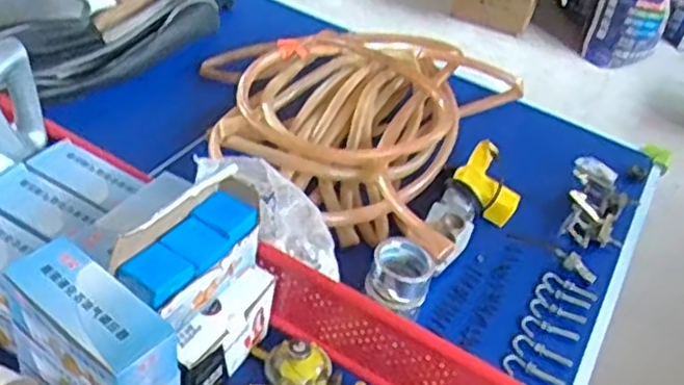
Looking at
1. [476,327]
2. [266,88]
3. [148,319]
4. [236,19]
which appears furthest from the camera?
[236,19]

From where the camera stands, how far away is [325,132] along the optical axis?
1320 mm

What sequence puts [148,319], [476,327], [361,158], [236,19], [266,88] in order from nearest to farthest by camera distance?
[148,319]
[476,327]
[361,158]
[266,88]
[236,19]

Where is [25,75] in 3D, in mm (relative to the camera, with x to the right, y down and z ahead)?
(-436, -161, 1010)

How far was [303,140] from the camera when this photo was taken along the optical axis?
4.199 ft

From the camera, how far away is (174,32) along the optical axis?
157.4 cm

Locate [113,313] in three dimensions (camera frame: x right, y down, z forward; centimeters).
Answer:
(-22.7, 12.1, 73.0)

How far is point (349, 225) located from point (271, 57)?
1.420 feet

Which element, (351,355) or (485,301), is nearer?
(351,355)

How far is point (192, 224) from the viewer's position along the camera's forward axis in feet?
2.891

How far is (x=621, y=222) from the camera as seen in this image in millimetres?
1332

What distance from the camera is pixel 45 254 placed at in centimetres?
78.0

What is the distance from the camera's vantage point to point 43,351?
0.779m

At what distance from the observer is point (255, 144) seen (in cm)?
125.5

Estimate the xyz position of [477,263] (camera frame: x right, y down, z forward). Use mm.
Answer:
(225, 118, 1216)

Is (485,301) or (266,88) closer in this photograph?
(485,301)

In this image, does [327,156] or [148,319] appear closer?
[148,319]

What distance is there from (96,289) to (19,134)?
40.4cm

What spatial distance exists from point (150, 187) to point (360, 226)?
1.280 ft

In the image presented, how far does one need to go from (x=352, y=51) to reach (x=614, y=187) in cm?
61.1

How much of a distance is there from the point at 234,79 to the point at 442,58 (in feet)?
1.533

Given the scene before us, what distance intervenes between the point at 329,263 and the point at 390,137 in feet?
1.494

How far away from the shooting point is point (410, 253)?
1.110 metres
